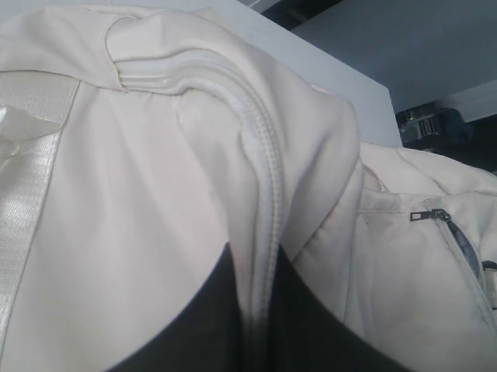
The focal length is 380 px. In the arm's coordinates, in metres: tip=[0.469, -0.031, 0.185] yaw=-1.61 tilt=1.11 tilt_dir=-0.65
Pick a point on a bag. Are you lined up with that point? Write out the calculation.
Bag: at (196, 266)
Going straight down, the gripper lands at: (71, 302)
Error right in the picture ~ 0.050 m
Error up in the picture ~ 0.021 m
Picture right, in the arm's axes = (cos(yaw), sin(yaw)) = (cos(-1.61), sin(-1.61)) = (-0.039, -0.999)
Picture up, in the arm's axes = (-sin(yaw), cos(yaw)) = (0.999, -0.039)
Move = error right * picture right + error up * picture up = 0.050 * (-0.039, -0.999) + 0.021 * (0.999, -0.039) = (0.019, -0.051) m
Goal = tip + move = (0.469, -0.031) + (0.019, -0.051) = (0.488, -0.082) m
Length of the move = sqrt(0.019**2 + (-0.051)**2) = 0.054 m
Lined up (within 0.02 m)? 0.054 >= 0.02, so no
